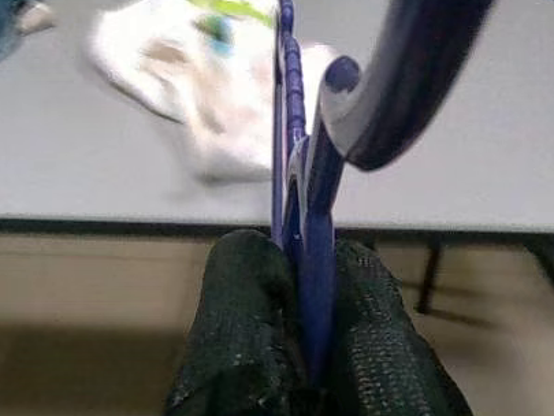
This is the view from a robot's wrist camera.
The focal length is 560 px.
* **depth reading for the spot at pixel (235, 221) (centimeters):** 36.5
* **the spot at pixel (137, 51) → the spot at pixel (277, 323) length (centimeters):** 53.5
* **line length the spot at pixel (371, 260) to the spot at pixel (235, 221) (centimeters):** 29.0
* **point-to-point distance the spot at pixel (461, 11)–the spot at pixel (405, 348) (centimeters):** 3.6
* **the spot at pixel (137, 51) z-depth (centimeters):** 55.3
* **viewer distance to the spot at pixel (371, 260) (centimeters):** 7.8
